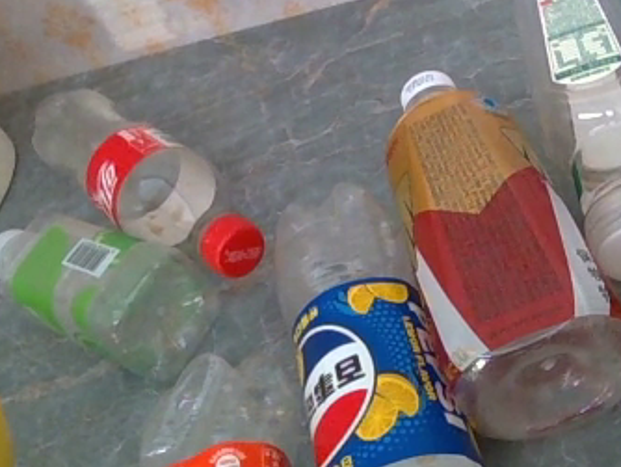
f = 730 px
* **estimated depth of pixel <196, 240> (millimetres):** 391
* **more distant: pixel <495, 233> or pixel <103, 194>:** pixel <103, 194>
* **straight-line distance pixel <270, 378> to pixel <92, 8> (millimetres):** 436
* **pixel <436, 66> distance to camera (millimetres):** 442
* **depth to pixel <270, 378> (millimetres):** 318
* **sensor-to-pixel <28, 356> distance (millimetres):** 450
